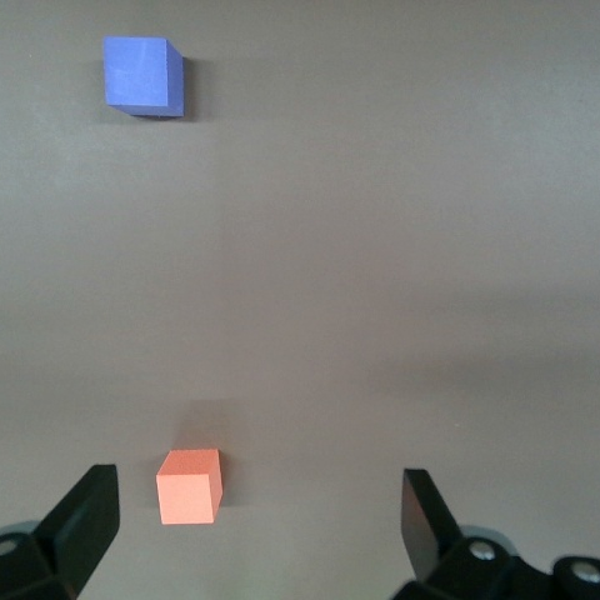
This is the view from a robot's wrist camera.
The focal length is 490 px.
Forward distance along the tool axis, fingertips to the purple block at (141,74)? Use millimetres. That'd be 319 mm.
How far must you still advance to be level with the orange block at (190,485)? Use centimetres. 36.2 cm forward.
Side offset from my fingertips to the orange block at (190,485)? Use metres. 0.106 m left, approximately.
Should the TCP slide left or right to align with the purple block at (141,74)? Confirmed: left.
